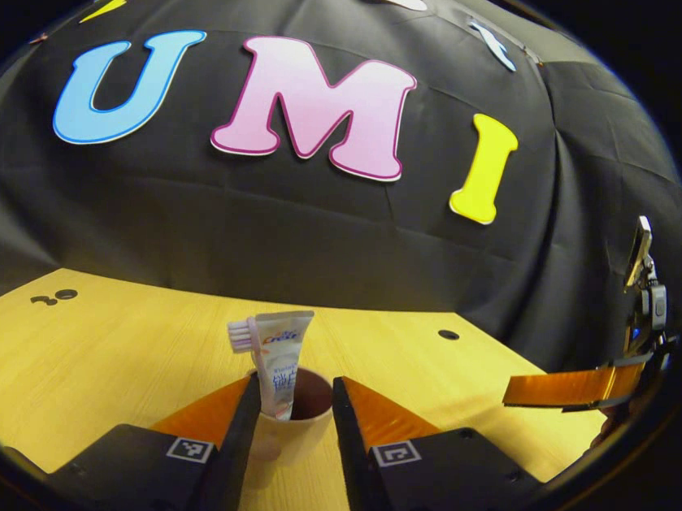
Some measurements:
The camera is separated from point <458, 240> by 58.5 cm.
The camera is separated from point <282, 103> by 38.0 cm.
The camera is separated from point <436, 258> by 58.7 cm.
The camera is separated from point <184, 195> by 39.3 cm.
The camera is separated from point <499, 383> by 35.1 cm.
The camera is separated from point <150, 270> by 43.0 cm.
